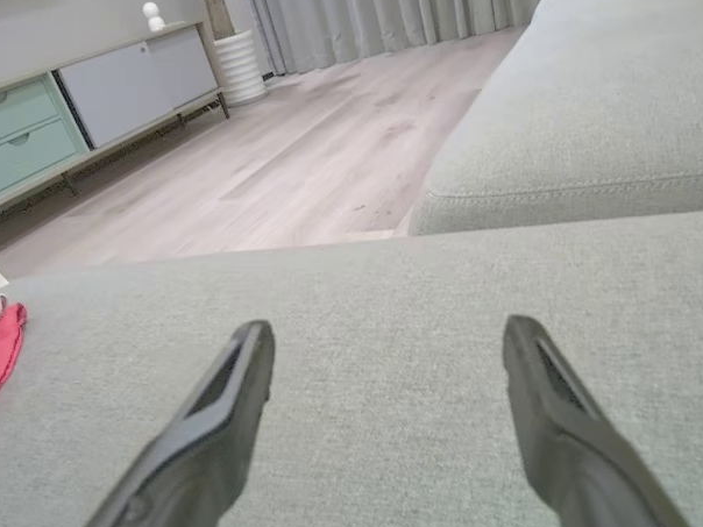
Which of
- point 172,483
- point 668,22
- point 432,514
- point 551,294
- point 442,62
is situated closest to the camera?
point 172,483

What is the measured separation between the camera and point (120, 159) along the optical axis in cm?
285.6

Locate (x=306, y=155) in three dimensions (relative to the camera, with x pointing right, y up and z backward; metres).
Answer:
(-0.157, 0.382, -2.057)

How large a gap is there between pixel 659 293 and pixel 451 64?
9.185ft

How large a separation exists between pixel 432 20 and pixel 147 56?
1753 mm

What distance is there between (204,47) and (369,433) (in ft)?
10.023

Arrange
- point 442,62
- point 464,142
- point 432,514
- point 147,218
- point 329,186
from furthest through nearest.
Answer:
point 442,62, point 147,218, point 329,186, point 464,142, point 432,514

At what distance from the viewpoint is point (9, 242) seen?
210.6 cm

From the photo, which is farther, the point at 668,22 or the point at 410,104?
the point at 410,104

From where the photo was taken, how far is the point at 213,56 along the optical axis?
118.33 inches

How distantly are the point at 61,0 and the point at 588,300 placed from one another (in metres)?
3.000

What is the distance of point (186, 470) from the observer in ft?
0.242

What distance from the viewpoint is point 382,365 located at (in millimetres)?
245

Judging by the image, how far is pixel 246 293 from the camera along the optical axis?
0.357 m

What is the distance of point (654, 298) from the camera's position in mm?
237

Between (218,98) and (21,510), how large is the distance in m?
3.066

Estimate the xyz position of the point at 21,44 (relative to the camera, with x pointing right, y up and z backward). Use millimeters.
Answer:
(-1365, 906, -2454)

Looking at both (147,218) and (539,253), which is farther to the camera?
(147,218)

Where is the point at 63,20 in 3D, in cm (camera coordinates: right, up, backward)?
(-128.2, 108.4, -264.2)

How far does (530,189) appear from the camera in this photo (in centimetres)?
49.7

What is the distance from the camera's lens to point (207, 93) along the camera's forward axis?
294.1 cm

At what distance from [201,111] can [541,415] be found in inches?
137.69

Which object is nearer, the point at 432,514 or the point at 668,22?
the point at 432,514
